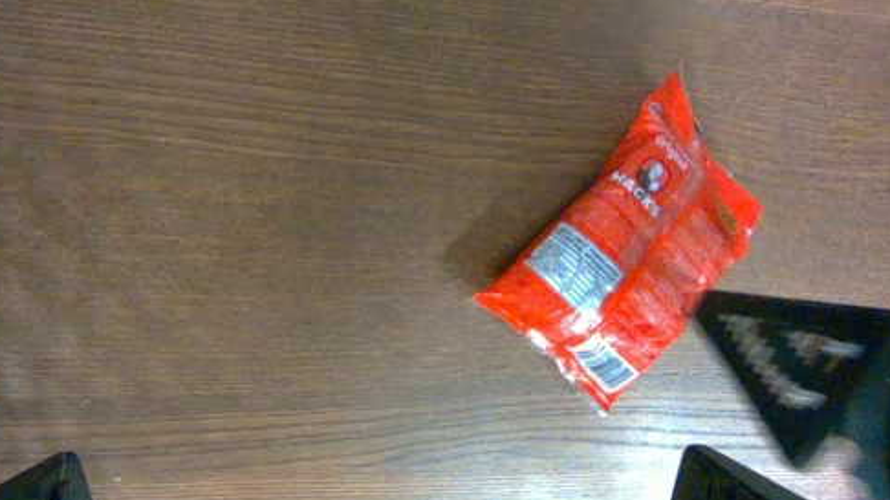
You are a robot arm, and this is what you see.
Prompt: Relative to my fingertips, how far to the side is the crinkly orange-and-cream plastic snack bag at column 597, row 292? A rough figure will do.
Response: right by 11 centimeters

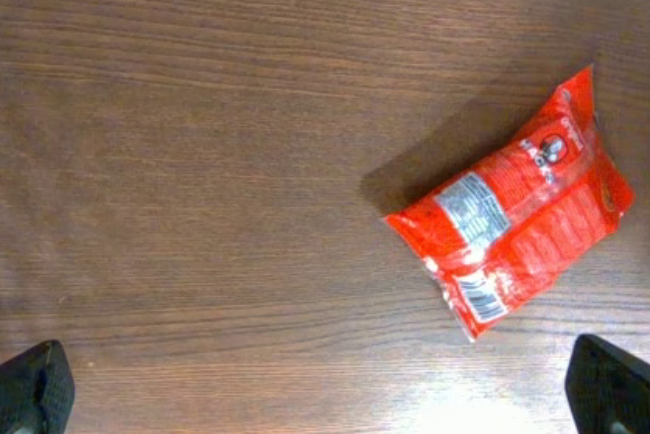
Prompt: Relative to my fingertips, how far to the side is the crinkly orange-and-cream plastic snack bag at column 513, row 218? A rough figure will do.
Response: right by 12 centimeters

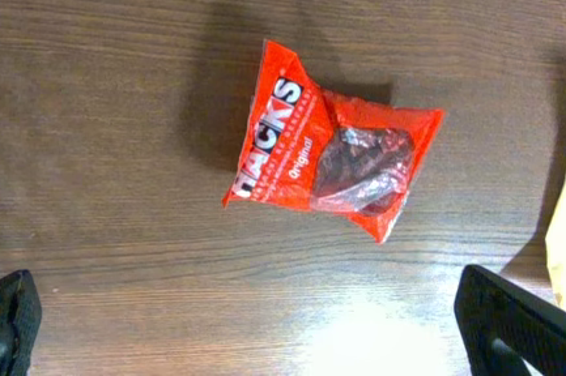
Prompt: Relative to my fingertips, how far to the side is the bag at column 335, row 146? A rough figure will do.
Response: right by 6 centimeters

